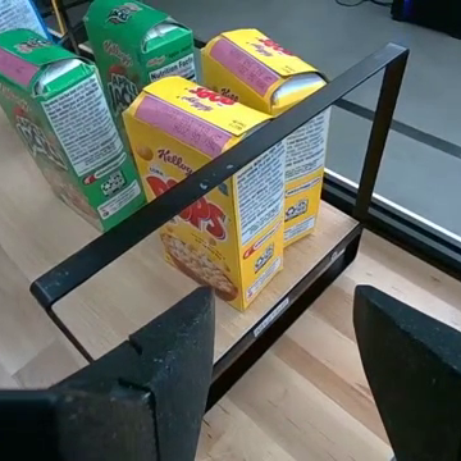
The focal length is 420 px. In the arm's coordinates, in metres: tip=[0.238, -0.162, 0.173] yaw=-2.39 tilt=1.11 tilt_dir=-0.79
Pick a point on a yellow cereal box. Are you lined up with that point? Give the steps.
Yellow cereal box: at (186, 123)
Spot straight below the gripper: below the picture
Error right in the picture ≈ -0.040 m
Error up in the picture ≈ 0.102 m
Picture right, in the arm's axes = (cos(yaw), sin(yaw)) = (cos(-2.39), sin(-2.39)) = (-0.731, -0.683)
Picture up, in the arm's axes = (-sin(yaw), cos(yaw)) = (0.683, -0.731)
Move = error right * picture right + error up * picture up = -0.040 * (-0.731, -0.683) + 0.102 * (0.683, -0.731) = (0.099, -0.047) m
Target = tip + move = (0.238, -0.162) + (0.099, -0.047) = (0.337, -0.209) m
Length of the move = sqrt(0.099^2 + (-0.047)^2) = 0.110 m
Lined up (within 0.02 m)? 0.110 >= 0.02, so no
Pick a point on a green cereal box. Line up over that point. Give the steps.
Green cereal box: at (41, 78)
Spot straight below the gripper: below the picture
Error right in the picture ≈ -0.125 m
Error up in the picture ≈ 0.151 m
Picture right, in the arm's axes = (cos(yaw), sin(yaw)) = (cos(-2.39), sin(-2.39)) = (-0.731, -0.683)
Picture up, in the arm's axes = (-sin(yaw), cos(yaw)) = (0.683, -0.731)
Move = error right * picture right + error up * picture up = -0.125 * (-0.731, -0.683) + 0.151 * (0.683, -0.731) = (0.195, -0.025) m
Target = tip + move = (0.238, -0.162) + (0.195, -0.025) = (0.433, -0.187) m
Length of the move = sqrt(0.195^2 + (-0.025)^2) = 0.197 m
Already lined up (within 0.02 m)? 0.197 >= 0.02, so no
